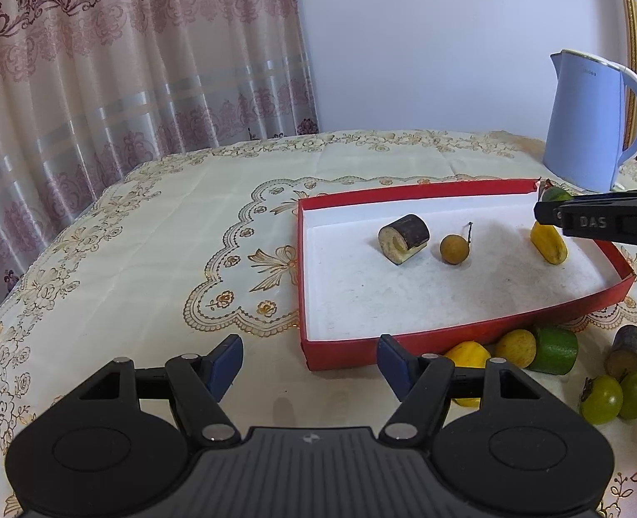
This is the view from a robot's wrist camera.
1. I'd like the distance from the camera to the spot at (148, 274). (Unit: millimeters) Number only.
316
2. The spot at (532, 331) from the spot at (520, 450), distance in millimeters? Number only.
171
3. What is the direct line distance between the spot at (424, 329) and the spot at (106, 327) in millimeters? Number only.
295
4. Estimate depth: the spot at (520, 450). (Unit: millimeters) Number only.
45
